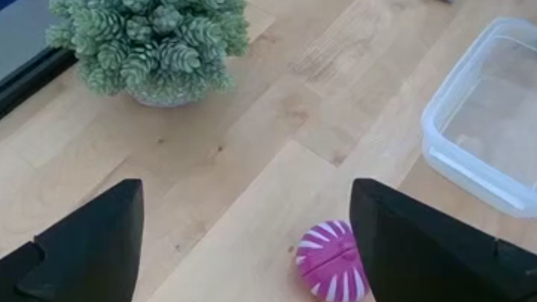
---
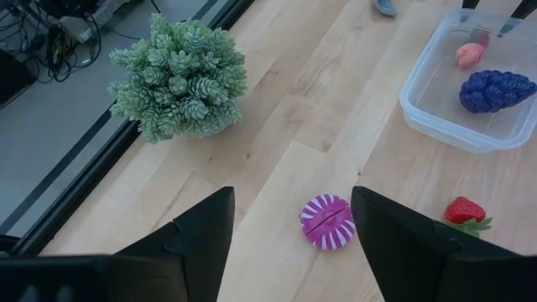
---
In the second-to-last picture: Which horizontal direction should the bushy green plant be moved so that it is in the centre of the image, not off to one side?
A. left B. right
B.

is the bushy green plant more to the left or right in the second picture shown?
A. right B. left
B.

